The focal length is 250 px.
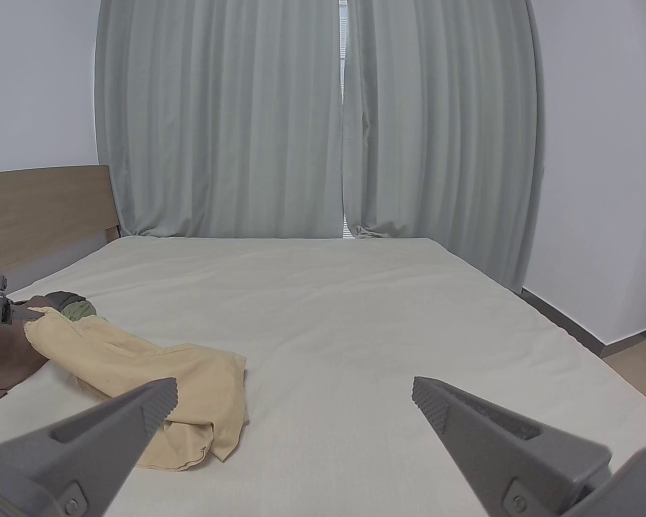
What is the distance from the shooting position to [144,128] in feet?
3.85

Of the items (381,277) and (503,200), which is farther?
(503,200)

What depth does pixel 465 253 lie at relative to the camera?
1.53 meters

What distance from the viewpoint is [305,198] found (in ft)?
4.65

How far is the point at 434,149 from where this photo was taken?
4.442 ft

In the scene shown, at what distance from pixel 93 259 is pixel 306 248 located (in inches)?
42.31

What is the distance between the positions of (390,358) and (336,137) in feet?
3.81

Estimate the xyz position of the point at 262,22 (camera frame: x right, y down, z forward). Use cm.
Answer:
(-28.8, -127.3, 103.0)

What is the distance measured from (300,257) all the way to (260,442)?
857 millimetres

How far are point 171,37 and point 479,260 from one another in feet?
7.64

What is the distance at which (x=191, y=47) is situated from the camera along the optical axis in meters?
1.03

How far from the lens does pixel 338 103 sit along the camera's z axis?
4.062 feet

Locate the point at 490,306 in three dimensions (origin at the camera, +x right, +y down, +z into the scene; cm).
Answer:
(53.8, 15.2, 74.0)

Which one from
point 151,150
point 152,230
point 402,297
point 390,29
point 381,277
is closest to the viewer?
point 402,297

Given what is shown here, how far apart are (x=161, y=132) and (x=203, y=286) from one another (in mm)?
1036

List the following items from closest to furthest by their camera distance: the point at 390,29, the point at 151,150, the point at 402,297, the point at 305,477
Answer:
the point at 305,477 → the point at 402,297 → the point at 390,29 → the point at 151,150

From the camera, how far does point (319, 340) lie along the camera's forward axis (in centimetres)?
57.1

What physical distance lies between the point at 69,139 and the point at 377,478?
1.86 meters

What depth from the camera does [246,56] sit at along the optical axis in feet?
3.63

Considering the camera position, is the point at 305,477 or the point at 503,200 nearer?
the point at 305,477

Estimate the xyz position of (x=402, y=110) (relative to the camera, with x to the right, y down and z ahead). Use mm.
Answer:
(447, -791, 1242)

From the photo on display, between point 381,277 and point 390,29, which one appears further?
point 390,29

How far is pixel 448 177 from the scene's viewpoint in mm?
1416
